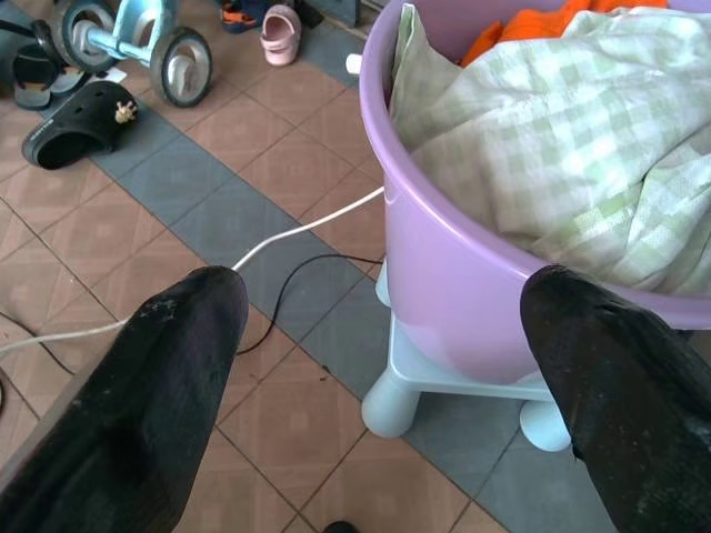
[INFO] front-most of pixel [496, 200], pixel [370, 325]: pixel [496, 200]
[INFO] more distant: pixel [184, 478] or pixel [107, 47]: pixel [107, 47]
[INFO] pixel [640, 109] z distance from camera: 269 millimeters
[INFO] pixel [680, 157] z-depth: 249 millimeters
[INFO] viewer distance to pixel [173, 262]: 905 millimeters
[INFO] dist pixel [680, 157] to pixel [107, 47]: 1196 millimeters
